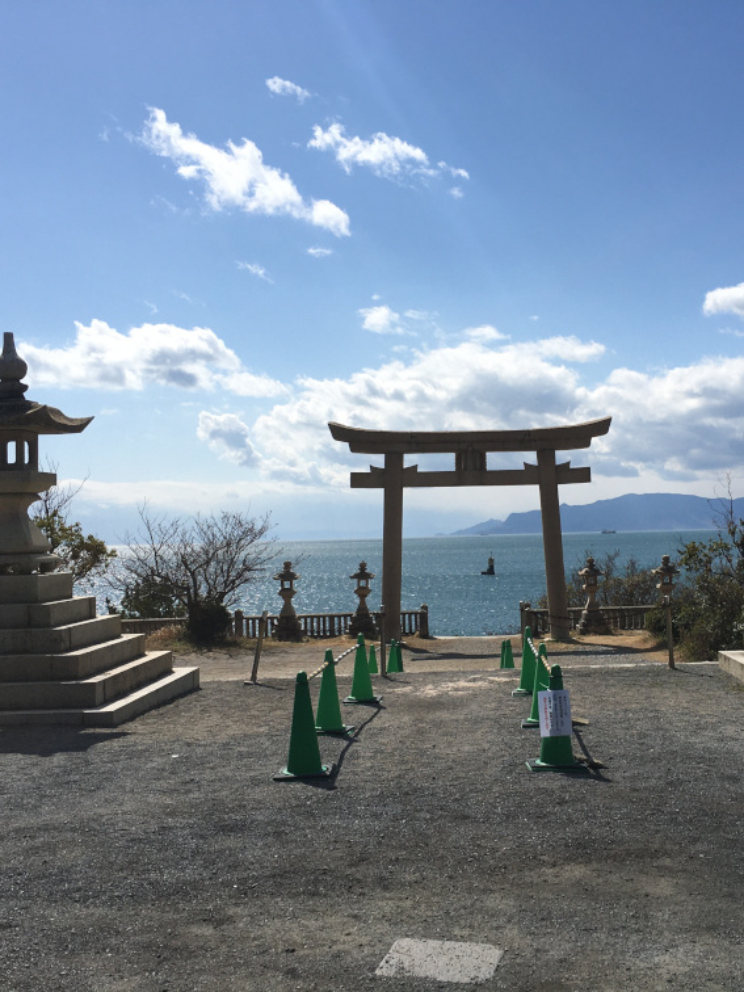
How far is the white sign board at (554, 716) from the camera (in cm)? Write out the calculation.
Endpoints: (554, 690), (554, 736)
Real span ≈ 32.0 cm
Span in pixels = 736 − 690 = 46 px
Focal length ≈ 870 px
Distance = focal length × real span ÷ span in pixels = 870 × 32.0 ÷ 46 = 605.2 cm
